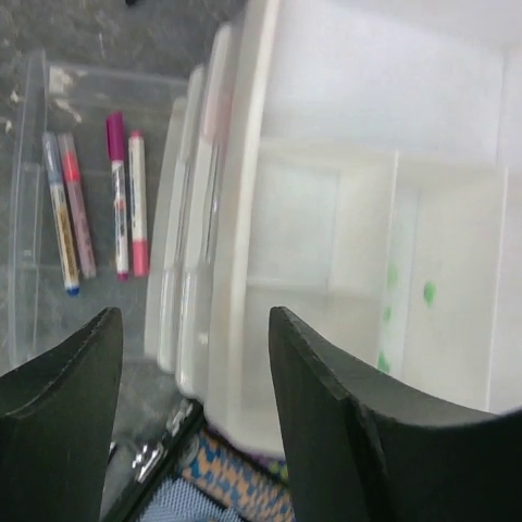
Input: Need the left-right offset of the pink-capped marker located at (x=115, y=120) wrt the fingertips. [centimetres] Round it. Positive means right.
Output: -7
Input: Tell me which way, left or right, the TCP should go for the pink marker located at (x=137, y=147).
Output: left
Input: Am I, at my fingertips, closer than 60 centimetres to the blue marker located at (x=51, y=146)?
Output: Yes
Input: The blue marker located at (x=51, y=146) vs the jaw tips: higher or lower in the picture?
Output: Higher
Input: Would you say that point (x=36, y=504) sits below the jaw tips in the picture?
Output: Yes
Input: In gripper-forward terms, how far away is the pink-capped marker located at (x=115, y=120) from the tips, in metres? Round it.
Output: 0.26
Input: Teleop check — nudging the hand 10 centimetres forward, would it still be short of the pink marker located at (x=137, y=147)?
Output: Yes
